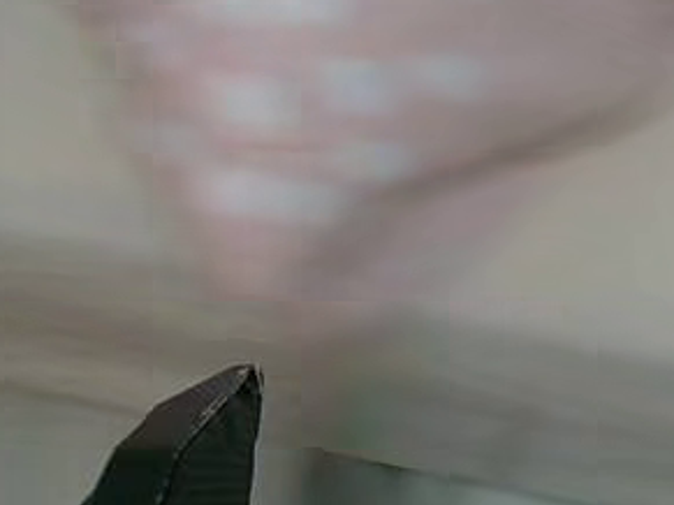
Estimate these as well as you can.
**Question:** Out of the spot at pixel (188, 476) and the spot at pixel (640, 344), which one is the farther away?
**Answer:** the spot at pixel (640, 344)

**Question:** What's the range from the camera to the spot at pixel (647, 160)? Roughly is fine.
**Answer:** 316 millimetres

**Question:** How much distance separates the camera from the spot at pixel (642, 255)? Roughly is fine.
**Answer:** 312 millimetres

